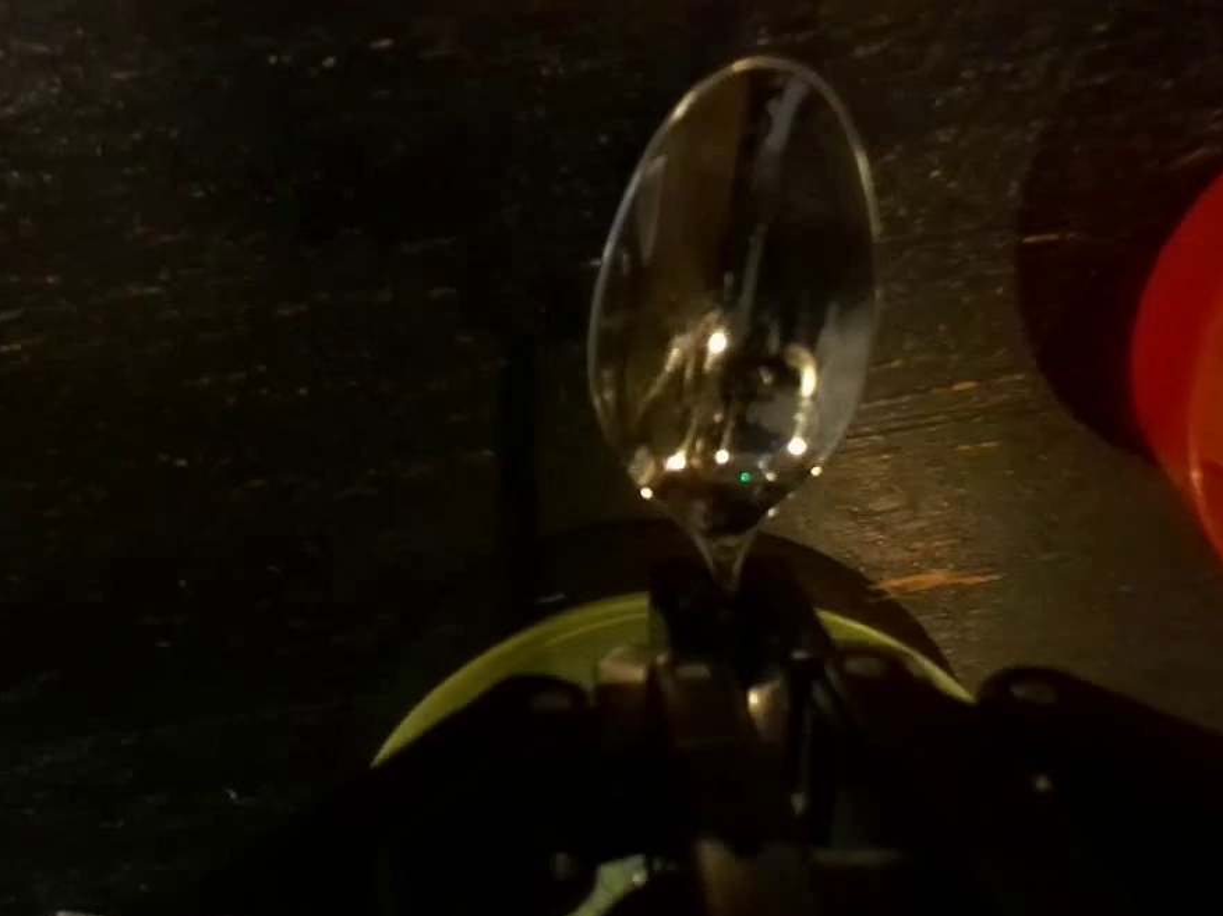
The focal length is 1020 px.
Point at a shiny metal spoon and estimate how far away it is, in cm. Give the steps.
Position in the image: (735, 308)
Edges: (596, 289), (868, 349)
Size in the image = sqrt((868 - 596)^2 + (349 - 289)^2) = 279 px
Real size ≈ 4.2 cm
Distance from the camera = focal length * real size / size in the image = 1020 * 4.2 / 279 = 15.4 cm
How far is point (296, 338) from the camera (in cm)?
24.0
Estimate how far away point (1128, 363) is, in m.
0.24
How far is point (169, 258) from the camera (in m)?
0.23
